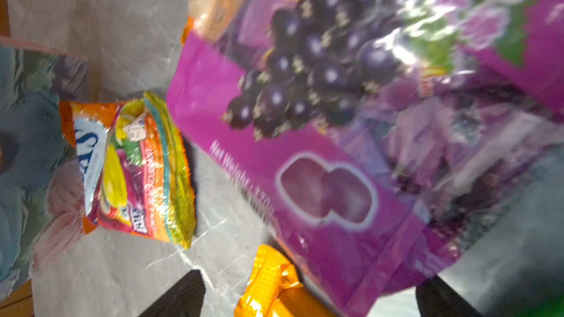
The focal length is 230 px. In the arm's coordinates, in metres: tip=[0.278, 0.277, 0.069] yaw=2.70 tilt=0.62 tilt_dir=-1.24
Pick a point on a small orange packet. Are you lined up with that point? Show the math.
Small orange packet: pixel (277, 307)
Going straight down, the gripper lands at: (350, 236)
Offset right in the image ≈ -0.044 m
Offset up in the image ≈ -0.046 m
Image right, in the arm's axes = (cos(yaw), sin(yaw)) = (cos(2.70), sin(2.70)) = (-0.904, 0.427)
Image up, in the arm's axes = (-sin(yaw), cos(yaw)) = (-0.427, -0.904)
Move = offset right · image right + offset up · image up = -0.044 · (-0.904, 0.427) + (-0.046) · (-0.427, -0.904) = (0.059, 0.023) m
Goal = tip + move = (0.278, 0.277) + (0.059, 0.023) = (0.337, 0.300) m
Distance to move = √(0.059² + 0.023²) = 0.063 m
Lined up (within 0.02 m)? 0.063 ≥ 0.02, so no
